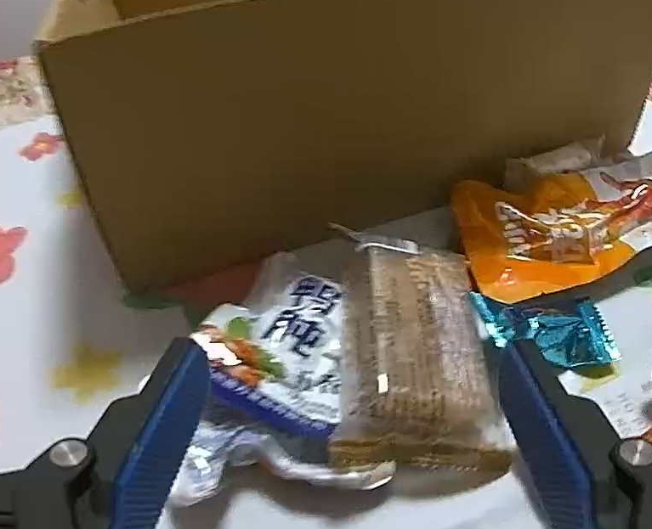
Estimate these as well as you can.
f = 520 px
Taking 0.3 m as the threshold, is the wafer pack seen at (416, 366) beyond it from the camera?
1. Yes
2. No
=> 2
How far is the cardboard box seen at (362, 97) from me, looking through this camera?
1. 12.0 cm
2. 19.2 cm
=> 2
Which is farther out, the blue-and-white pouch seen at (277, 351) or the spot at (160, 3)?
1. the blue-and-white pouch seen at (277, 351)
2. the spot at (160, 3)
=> 2
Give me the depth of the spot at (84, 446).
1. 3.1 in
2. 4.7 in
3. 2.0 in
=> 1
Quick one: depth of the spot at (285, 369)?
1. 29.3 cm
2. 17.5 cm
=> 2
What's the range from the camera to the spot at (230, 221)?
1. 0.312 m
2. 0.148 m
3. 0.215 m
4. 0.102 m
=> 3
